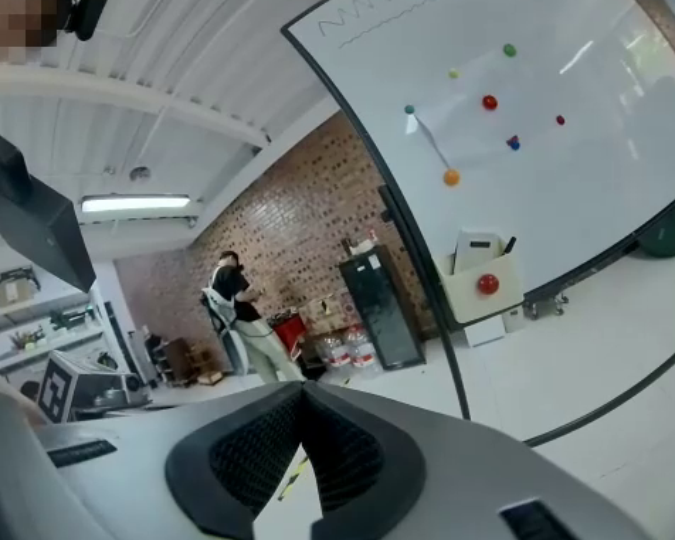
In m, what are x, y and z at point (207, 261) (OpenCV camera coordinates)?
(-2.185, -0.149, 3.217)

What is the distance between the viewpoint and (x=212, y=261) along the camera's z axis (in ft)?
10.425

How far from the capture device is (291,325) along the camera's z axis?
2.088m

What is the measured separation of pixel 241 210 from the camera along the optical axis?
276.7cm

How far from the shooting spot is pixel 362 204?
221.0cm

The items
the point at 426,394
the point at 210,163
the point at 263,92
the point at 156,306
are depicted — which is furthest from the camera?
the point at 156,306

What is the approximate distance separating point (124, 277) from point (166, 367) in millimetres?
3943

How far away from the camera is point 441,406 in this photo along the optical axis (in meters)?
1.253

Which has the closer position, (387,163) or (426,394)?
(387,163)

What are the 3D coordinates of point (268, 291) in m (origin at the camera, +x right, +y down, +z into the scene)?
(-0.936, 0.294, 2.816)

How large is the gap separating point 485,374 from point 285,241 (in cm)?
239.3

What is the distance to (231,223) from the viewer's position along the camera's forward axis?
2.871 meters

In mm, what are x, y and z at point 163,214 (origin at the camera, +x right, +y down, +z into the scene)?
(-2667, -884, 2625)

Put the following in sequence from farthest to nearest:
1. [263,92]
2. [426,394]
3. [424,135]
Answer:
1. [263,92]
2. [426,394]
3. [424,135]

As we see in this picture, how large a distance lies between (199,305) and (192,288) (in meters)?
0.367

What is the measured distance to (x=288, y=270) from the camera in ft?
8.658

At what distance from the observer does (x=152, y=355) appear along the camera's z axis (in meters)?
4.249

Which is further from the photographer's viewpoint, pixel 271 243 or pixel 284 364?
pixel 271 243

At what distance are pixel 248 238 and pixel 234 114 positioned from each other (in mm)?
1595

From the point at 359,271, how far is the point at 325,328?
0.681 m

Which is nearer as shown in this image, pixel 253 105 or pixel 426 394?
pixel 426 394

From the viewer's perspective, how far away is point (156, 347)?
4.102m
